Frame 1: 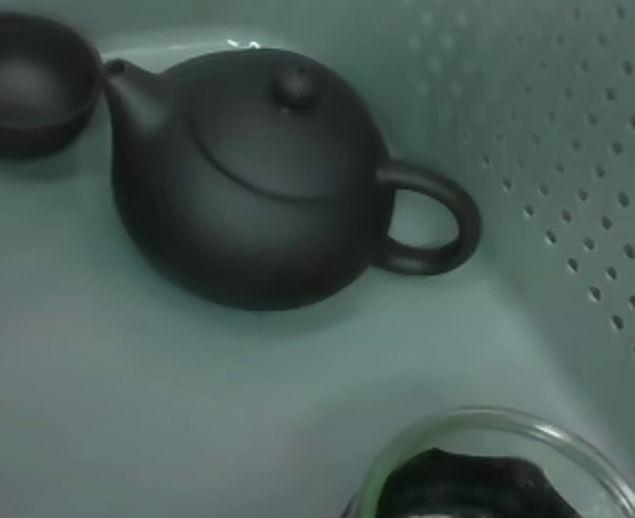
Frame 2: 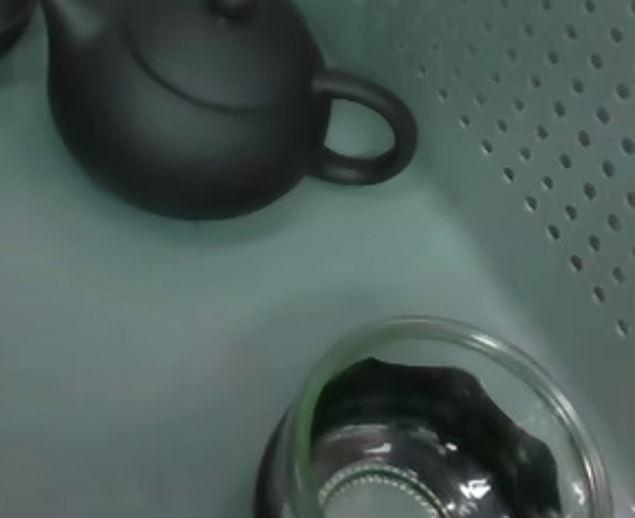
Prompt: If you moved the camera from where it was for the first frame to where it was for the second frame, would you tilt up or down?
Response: down

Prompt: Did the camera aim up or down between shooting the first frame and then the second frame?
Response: down

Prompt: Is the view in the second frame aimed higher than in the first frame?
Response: no

